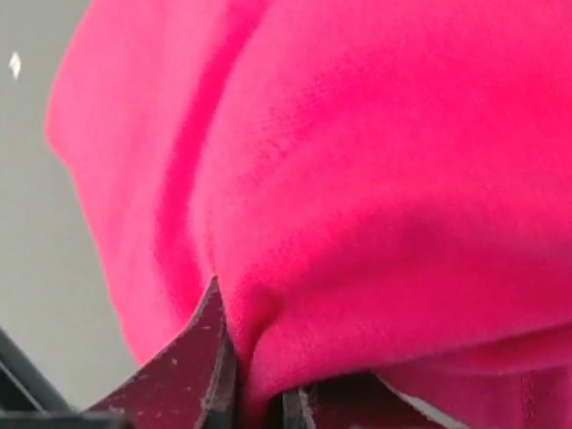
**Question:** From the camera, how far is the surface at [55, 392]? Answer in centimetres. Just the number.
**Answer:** 33.8

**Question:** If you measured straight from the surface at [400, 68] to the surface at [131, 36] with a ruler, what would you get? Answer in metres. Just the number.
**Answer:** 0.153

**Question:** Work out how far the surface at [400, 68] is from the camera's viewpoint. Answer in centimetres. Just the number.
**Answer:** 10.9

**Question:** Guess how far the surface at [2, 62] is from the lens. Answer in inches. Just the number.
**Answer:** 11.6

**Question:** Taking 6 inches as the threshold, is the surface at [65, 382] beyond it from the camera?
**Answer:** Yes

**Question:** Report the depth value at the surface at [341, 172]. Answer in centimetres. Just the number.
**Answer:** 10.1

